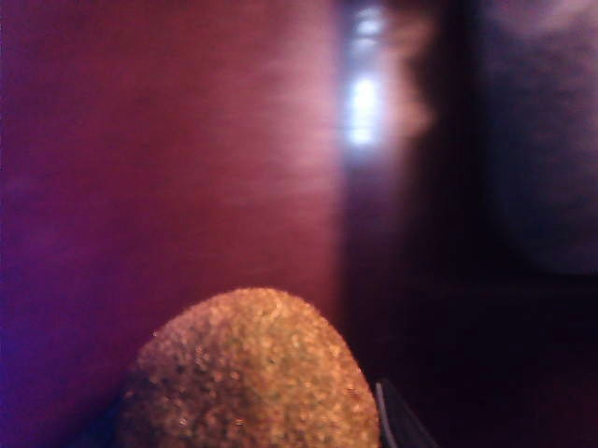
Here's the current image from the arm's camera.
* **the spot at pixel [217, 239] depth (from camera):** 13.2cm
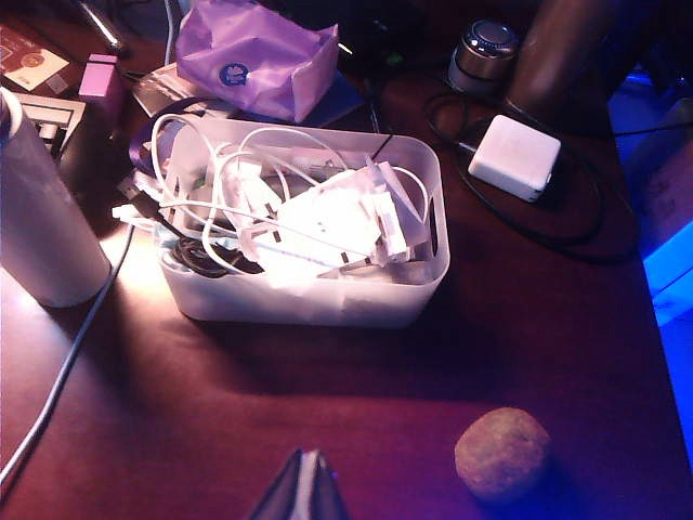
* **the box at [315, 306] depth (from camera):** 39.6cm
